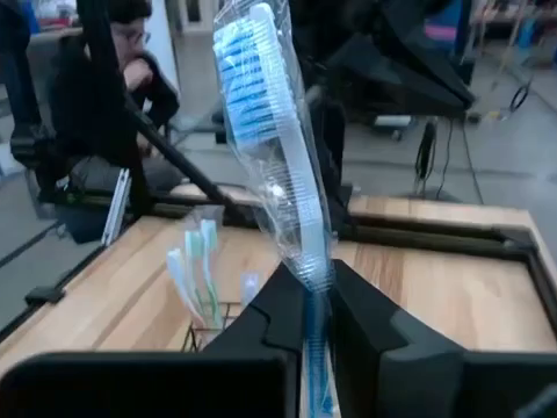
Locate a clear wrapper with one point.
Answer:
(268,150)

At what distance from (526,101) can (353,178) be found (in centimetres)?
287.1

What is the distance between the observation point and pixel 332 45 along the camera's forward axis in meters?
0.24

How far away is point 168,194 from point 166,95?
0.81 m

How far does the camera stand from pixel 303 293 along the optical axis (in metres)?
0.08

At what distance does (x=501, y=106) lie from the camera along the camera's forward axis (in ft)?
13.01

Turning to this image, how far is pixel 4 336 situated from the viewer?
52.8cm

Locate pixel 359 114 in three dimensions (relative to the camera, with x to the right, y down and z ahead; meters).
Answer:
(0.054, -0.063, 0.253)

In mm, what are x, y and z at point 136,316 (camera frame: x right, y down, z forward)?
(-209, 158, 551)

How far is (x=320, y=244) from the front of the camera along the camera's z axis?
92mm

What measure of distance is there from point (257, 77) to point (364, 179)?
2.72 meters

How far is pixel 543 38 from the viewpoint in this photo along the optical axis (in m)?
4.88

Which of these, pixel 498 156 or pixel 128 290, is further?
pixel 498 156

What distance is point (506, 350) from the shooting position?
0.47 m

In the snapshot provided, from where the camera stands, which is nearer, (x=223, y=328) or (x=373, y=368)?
(x=373, y=368)

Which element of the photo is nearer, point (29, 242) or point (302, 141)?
point (302, 141)

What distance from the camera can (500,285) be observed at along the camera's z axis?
0.58 m

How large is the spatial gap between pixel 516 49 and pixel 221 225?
18.895 ft
